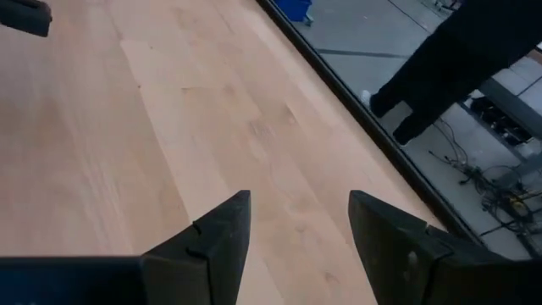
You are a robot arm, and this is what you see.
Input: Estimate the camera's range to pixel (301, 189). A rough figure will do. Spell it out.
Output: Three hundred eleven millimetres
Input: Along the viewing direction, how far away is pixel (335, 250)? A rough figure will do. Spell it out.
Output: Two hundred seventy-eight millimetres
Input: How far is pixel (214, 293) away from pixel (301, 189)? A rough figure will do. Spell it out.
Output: Two hundred fifty-two millimetres
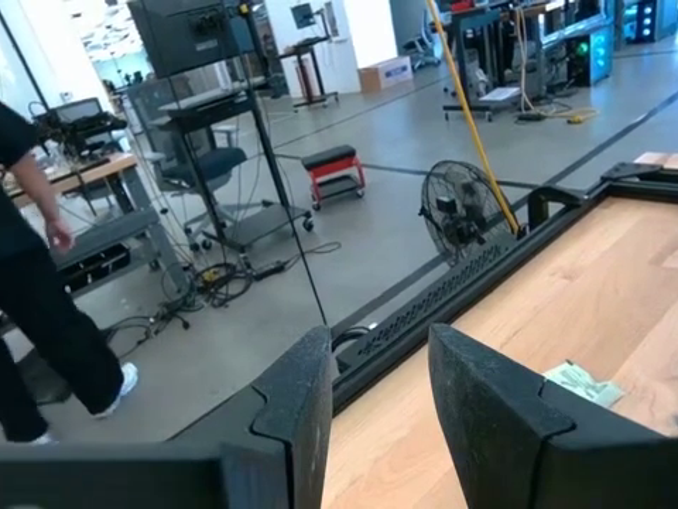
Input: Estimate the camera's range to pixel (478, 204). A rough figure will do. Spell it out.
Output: One thousand seven hundred seventy millimetres
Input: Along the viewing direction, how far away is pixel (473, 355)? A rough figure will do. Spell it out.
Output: Eighty-seven millimetres
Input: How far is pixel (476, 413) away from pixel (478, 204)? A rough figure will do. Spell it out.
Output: One thousand seven hundred eighty-one millimetres
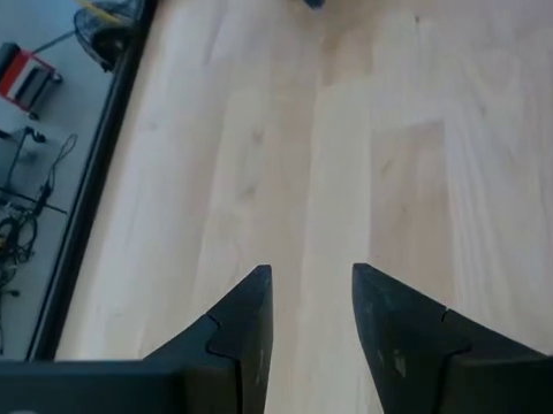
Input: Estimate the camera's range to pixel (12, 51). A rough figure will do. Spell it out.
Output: Two thousand five hundred forty-six millimetres
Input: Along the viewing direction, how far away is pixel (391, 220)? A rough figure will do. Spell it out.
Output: Two hundred thirty-five millimetres
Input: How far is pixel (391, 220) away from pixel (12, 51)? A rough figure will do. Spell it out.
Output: Three thousand one hundred seventy-nine millimetres
